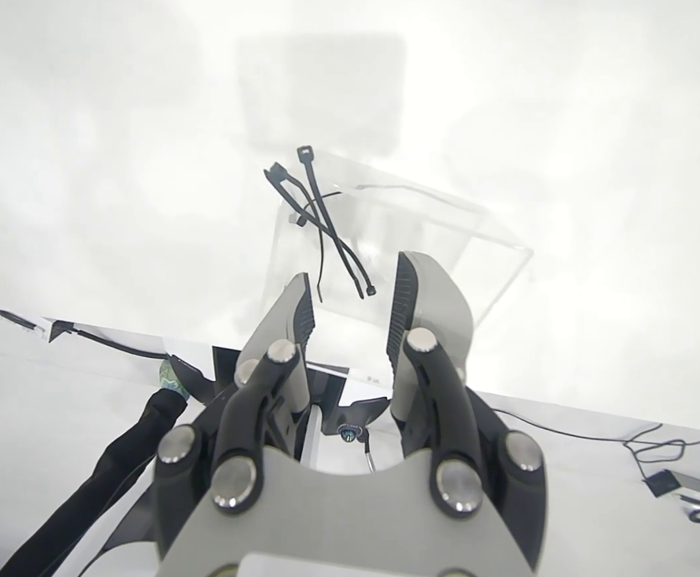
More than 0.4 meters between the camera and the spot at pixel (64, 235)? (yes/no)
no

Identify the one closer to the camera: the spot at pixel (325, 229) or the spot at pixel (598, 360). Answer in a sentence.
Comparing how far the spot at pixel (325, 229) and the spot at pixel (598, 360) are from the camera, the nearer is the spot at pixel (325, 229).

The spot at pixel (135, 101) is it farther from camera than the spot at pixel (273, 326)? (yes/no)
yes

